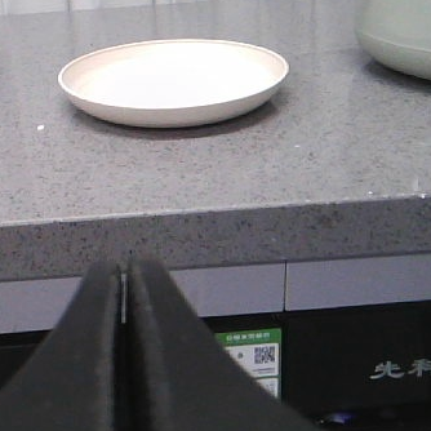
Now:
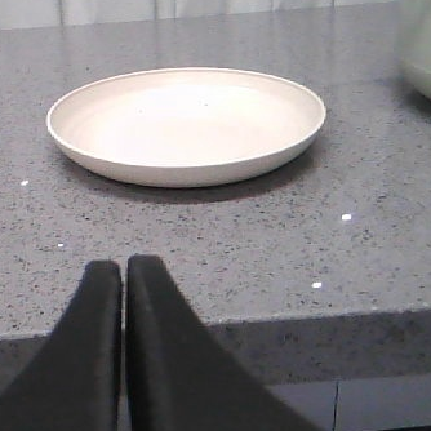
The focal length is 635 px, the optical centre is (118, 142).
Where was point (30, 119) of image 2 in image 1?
[43, 82]
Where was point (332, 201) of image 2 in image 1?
[287, 136]
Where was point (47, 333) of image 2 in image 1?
[62, 220]
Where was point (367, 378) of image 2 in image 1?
[304, 257]
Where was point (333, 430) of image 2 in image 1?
[284, 305]
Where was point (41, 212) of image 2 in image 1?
[56, 146]
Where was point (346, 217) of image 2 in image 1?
[297, 146]
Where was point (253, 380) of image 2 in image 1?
on the gripper
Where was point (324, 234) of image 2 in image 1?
[278, 157]
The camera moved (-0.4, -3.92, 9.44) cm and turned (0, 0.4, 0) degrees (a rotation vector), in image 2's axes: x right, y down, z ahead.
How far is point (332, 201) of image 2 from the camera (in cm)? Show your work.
Match in image 1: (287, 136)
Lens distortion: small
Without the rotation = (287, 136) rotated by (0, -0.4, 0) degrees = (282, 136)
Parallax in y = 136 - 201 = -65 px
Pixels from centre = 136 - 142 = -6 px
Depth = (focal length * move down - pixels from centre * move ahead) / parallax = (635 * (-3.92) - (-6) * 9.44) / (-65) = (-2489.2 - (-56.64)) / (-65) = -2432.56 / (-65) = 37.4 cm
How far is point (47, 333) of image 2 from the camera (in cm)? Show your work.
Match in image 1: (62, 220)
Lens distortion: small
Without the rotation = (62, 220) rotated by (0, -0.4, 0) degrees = (58, 220)
Parallax in y = 220 - 333 = -113 px
Pixels from centre = 220 - 142 = 78 px
Depth = (focal length * move down - pixels from centre * move ahead) / parallax = (635 * (-3.92) - 78 * 9.44) / (-113) = (-2489.2 - 736.32) / (-113) = -3225.52 / (-113) = 28.5 cm
